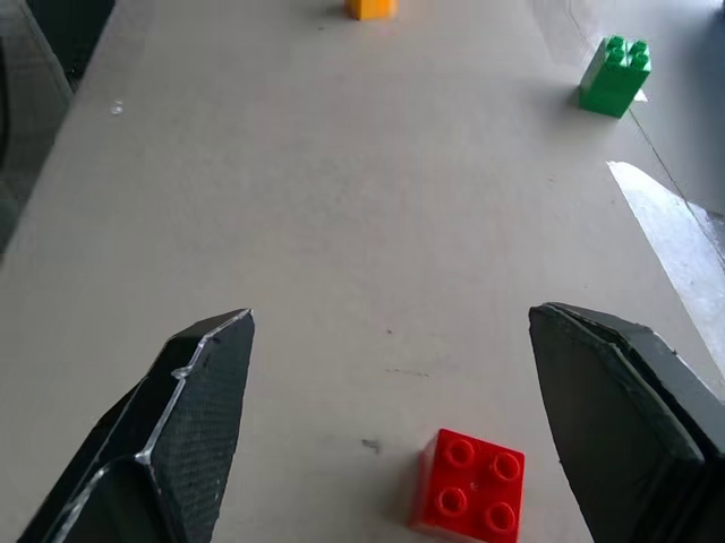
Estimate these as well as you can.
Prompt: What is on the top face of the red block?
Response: Four round studs

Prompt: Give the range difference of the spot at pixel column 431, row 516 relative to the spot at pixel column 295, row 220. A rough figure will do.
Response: That's about -10 centimeters.

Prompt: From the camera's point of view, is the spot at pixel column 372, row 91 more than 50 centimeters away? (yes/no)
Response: No

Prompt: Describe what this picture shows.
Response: Two dark gripper fingers reach over a grey surface where a red studded block sits close by, with a green block and a partly visible orange block farther away.

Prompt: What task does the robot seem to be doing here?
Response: Picking up toy blocks

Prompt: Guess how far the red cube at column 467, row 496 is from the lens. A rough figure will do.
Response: Maybe 15 centimeters.

